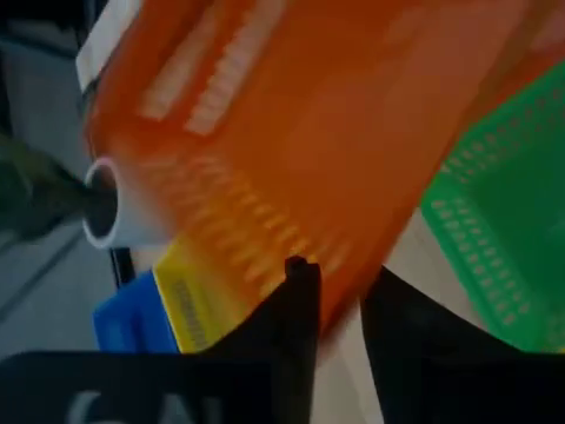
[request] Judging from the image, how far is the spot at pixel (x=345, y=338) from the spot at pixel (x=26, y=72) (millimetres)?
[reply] 3612 mm
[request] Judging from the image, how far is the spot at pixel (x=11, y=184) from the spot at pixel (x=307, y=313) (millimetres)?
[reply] 387 mm
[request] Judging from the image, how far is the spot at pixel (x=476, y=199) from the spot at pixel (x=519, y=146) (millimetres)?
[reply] 40 mm
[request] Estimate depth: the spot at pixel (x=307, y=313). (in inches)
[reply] 3 in
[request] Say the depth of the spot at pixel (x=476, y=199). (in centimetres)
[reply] 23 cm
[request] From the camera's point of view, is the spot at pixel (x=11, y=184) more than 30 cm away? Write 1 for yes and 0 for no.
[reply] 1
